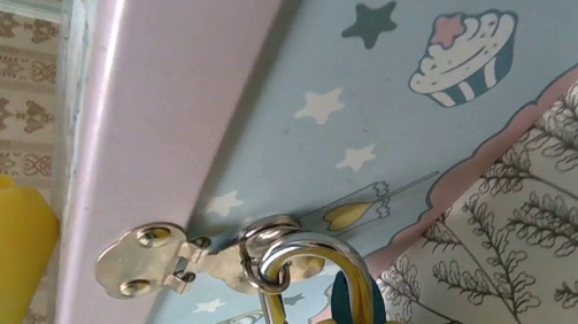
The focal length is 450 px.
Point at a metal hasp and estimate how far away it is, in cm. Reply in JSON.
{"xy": [153, 259], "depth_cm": 7.7}
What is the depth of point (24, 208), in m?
0.104
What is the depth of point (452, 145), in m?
0.085
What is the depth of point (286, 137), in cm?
6.9
